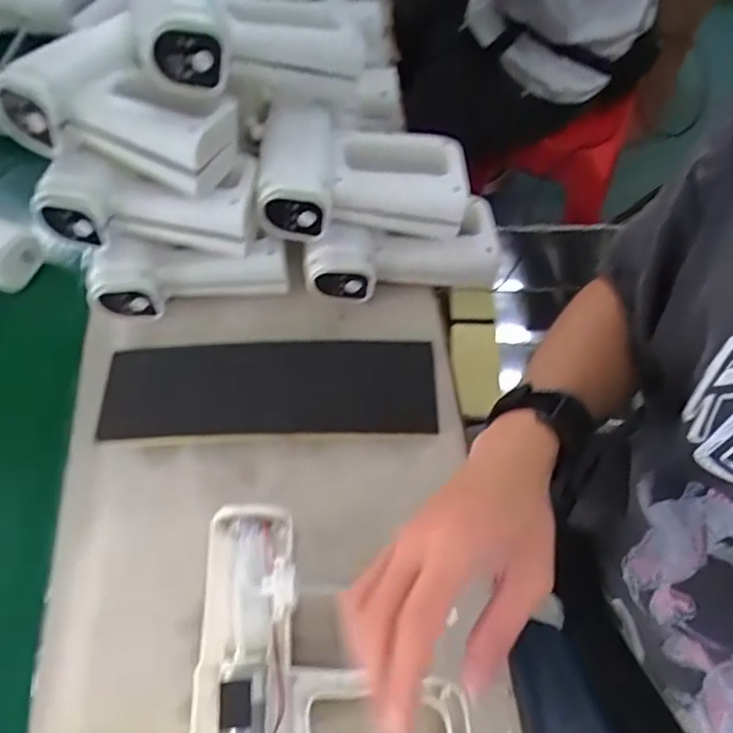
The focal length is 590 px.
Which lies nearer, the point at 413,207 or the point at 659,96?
the point at 413,207

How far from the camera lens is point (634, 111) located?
104.8 cm

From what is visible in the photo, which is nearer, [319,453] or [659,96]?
[319,453]

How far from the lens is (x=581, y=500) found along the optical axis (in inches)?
14.41

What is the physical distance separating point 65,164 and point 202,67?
0.14 m

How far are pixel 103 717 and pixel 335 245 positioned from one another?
1.355 feet

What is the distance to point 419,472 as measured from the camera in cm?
50.1

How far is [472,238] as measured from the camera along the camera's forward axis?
0.56m

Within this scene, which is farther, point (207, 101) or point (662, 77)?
point (662, 77)

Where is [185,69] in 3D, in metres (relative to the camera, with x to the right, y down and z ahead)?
(-0.140, -0.231, 0.457)

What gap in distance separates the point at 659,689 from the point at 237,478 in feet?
1.17

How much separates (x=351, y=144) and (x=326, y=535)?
348 mm

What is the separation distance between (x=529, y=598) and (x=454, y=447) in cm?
21.8

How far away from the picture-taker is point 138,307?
1.821 feet

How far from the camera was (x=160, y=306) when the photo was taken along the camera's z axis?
1.834ft

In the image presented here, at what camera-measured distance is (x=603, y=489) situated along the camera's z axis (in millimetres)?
368

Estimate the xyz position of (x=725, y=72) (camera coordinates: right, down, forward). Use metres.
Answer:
(0.539, -0.442, 0.883)

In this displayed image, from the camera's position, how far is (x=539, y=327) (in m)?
1.37

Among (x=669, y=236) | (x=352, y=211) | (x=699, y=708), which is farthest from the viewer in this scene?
(x=352, y=211)

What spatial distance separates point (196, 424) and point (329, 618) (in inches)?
8.95

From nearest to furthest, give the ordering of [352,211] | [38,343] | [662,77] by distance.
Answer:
[352,211] → [38,343] → [662,77]

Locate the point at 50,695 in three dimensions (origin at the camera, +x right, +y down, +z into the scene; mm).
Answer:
(-230, 240, 429)

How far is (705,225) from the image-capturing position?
32.7 cm
